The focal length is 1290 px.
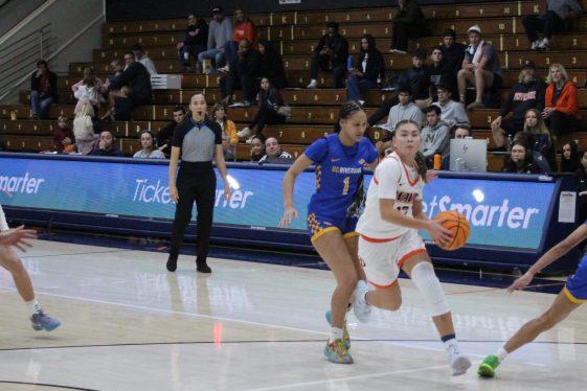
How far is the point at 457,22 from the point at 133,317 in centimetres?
1169

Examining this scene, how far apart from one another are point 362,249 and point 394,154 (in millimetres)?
697

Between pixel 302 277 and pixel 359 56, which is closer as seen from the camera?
pixel 302 277

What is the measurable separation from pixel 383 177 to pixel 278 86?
46.6 feet

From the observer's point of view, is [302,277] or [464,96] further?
[464,96]

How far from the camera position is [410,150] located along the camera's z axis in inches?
341

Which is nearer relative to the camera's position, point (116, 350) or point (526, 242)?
point (116, 350)

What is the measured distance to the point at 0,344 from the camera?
32.4ft

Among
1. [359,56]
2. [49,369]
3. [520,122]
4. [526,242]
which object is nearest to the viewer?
[49,369]

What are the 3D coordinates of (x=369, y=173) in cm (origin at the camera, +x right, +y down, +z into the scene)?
(87, -26, 1479)

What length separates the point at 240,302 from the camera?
1219 cm

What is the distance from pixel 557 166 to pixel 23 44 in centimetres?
1552

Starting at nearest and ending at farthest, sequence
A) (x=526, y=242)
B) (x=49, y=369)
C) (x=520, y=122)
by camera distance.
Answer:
(x=49, y=369), (x=526, y=242), (x=520, y=122)

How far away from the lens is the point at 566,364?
30.2 ft

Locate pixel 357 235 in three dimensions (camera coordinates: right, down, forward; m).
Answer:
(0.46, 0.29, 9.37)

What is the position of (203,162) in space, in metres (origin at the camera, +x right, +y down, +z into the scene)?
(-1.00, -0.37, 14.37)

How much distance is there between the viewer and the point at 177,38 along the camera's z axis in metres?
26.2

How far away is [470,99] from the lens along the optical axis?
19640 millimetres

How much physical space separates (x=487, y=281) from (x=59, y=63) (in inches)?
659

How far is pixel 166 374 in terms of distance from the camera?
8667mm

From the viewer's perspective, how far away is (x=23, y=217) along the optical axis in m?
20.2

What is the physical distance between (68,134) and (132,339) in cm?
1403

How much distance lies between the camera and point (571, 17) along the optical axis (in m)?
19.7
